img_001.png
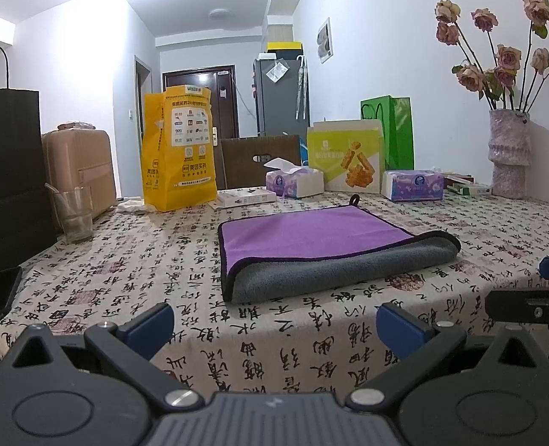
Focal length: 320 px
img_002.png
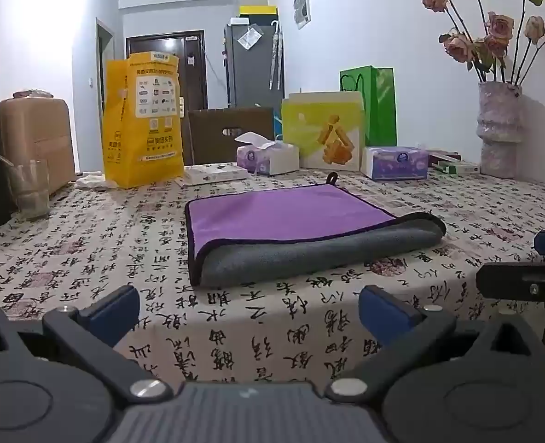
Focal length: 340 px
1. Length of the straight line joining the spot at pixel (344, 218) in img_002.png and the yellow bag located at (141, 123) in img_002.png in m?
0.49 m
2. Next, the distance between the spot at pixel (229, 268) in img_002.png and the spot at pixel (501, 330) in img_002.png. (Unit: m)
0.26 m
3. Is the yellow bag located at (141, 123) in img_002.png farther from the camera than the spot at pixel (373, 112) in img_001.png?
no
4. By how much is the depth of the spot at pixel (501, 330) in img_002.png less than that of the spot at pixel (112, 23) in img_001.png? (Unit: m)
2.33 m
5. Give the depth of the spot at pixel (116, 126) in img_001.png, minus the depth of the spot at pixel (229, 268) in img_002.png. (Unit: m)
2.45 m
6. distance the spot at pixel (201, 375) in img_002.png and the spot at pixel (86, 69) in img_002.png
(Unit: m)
3.49 m
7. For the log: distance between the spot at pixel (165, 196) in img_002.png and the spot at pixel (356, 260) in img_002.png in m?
0.43 m
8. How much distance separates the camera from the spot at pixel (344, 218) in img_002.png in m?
0.48 m
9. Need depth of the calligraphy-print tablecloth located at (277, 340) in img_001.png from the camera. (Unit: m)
0.26 m
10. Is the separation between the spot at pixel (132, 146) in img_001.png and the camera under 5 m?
yes
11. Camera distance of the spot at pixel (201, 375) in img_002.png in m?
0.27 m
